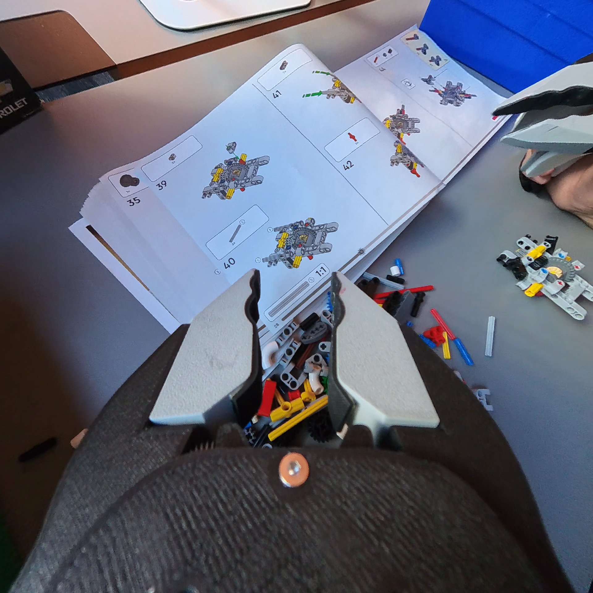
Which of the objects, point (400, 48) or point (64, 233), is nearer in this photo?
point (64, 233)

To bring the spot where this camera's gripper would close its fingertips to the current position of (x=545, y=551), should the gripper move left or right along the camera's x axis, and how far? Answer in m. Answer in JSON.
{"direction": "right", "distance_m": 0.043}

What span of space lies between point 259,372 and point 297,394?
0.109 meters

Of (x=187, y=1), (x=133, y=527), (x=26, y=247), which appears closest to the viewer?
(x=133, y=527)

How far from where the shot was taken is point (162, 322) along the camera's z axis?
0.184 m

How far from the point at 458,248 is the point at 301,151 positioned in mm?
185

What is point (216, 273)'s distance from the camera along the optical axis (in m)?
0.201

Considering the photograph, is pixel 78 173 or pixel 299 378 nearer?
pixel 299 378

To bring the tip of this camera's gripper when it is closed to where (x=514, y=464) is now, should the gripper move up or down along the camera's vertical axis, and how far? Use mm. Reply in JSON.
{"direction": "down", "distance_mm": 52}

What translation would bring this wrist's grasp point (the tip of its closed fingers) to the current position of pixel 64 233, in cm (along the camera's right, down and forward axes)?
(-17.9, -3.4, 3.9)

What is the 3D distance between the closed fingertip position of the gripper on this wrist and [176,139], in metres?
0.185

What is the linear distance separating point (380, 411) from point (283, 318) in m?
0.135

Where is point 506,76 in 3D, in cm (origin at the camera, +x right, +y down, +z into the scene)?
(30.2, -31.7, 35.9)

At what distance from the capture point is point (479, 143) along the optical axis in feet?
1.017

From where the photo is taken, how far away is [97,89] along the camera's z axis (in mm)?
239

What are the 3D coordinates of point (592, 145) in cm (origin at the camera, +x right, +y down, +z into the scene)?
(22.9, -11.7, 19.3)

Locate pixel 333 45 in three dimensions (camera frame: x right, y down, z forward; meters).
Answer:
(0.049, -0.330, 0.328)

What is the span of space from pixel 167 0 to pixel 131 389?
0.448 m

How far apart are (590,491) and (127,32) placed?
61.6 cm

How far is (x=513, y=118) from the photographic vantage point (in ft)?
1.137

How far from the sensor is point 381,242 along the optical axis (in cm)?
20.9

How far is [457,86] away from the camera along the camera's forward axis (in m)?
0.342

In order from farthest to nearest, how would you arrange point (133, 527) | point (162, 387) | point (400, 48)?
1. point (400, 48)
2. point (162, 387)
3. point (133, 527)

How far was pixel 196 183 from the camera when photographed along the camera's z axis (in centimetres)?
21.7

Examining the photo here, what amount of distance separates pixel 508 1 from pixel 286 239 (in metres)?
0.423

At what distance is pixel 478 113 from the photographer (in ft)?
1.082

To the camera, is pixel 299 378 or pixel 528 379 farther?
pixel 528 379
